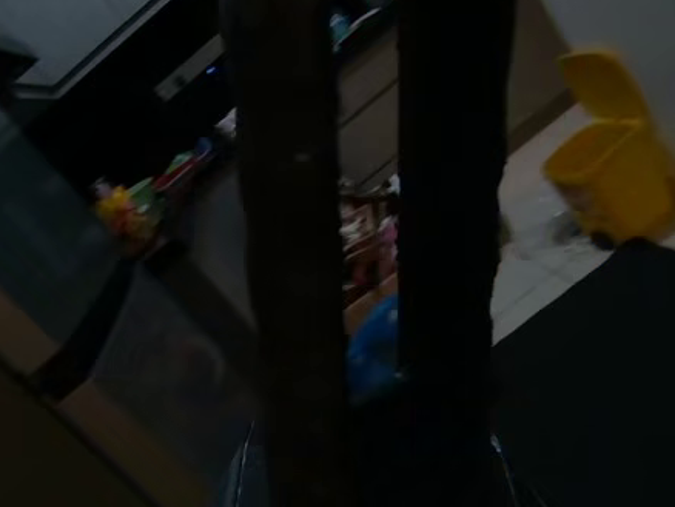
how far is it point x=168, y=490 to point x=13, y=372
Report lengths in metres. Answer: 0.219 metres
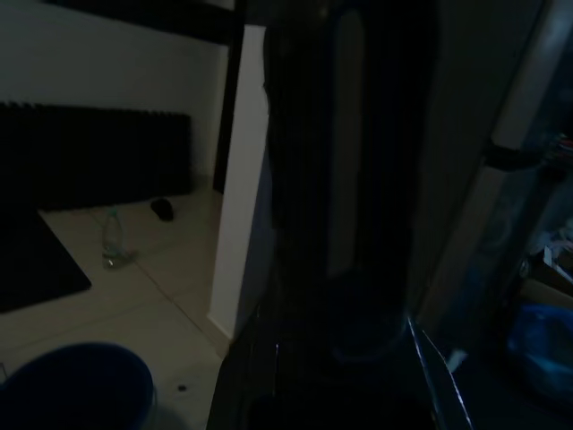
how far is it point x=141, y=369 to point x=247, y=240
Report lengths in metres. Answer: 0.422 metres
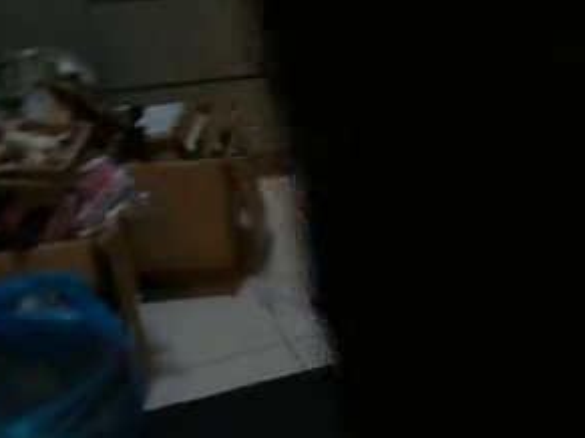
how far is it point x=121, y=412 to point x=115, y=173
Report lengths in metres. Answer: 0.419 metres
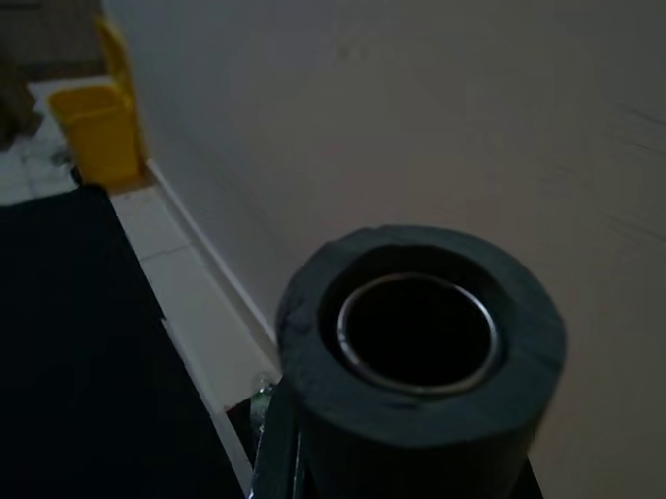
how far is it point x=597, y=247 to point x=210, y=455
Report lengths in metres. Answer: 0.741 metres
